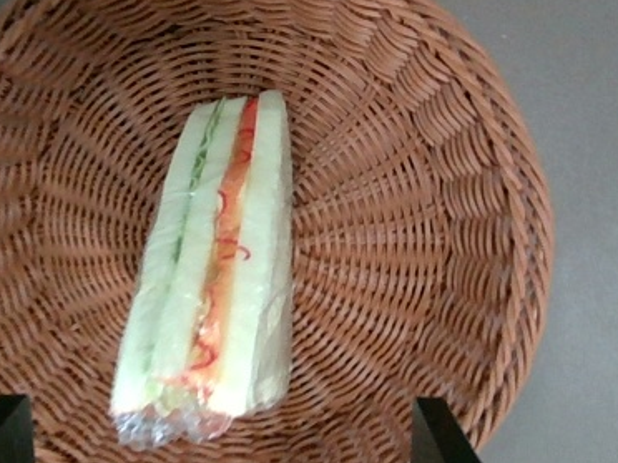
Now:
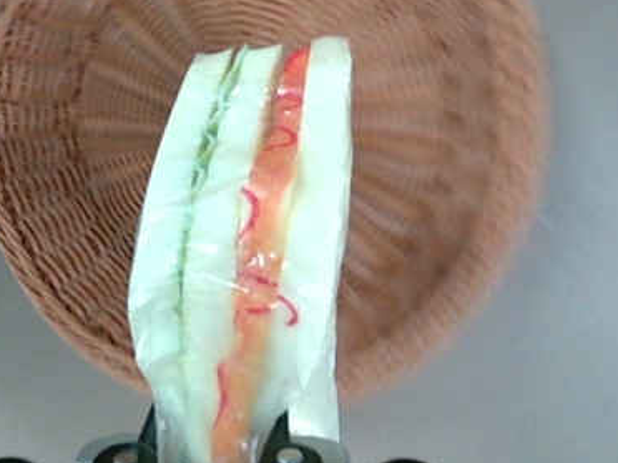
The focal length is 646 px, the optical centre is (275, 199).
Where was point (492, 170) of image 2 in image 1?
[465, 367]
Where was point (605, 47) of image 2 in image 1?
[591, 250]
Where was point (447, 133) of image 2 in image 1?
[426, 302]
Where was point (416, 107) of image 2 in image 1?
[402, 267]
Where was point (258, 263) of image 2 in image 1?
moved
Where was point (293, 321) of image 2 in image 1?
moved
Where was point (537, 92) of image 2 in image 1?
[529, 317]
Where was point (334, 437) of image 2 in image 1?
moved
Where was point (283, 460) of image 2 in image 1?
on the gripper
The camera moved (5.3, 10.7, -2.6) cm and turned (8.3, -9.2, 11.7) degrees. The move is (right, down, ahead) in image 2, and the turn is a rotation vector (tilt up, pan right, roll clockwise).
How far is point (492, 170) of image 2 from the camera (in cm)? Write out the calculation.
Same point in image 1: (465, 367)
Lens distortion: small
Corrected for the turn = (465, 367) rotated by (-8.3, 9.2, -11.7) degrees = (641, 427)
Disparity in y = 427 − 170 = 257 px
Pixels from centre = 427 − 199 = 228 px
Depth = (focal length × move down − pixels from centre × move ahead) / disparity = (646 × 10.7 − 228 × (-2.6)) / 257 = (6912.2 − (-592.8)) / 257 = 7505 / 257 = 29.2 cm
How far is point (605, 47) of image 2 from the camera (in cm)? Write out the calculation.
Same point in image 1: (591, 250)
Lens distortion: small
Corrected for the turn = (591, 250) rotated by (-8.3, 9.2, -11.7) degrees = (752, 270)
Disparity in y = 270 − 47 = 223 px
Pixels from centre = 270 − 199 = 71 px
Depth = (focal length × move down − pixels from centre × move ahead) / disparity = (646 × 10.7 − 71 × (-2.6)) / 223 = (6912.2 − (-184.6)) / 223 = 7096.8 / 223 = 31.8 cm
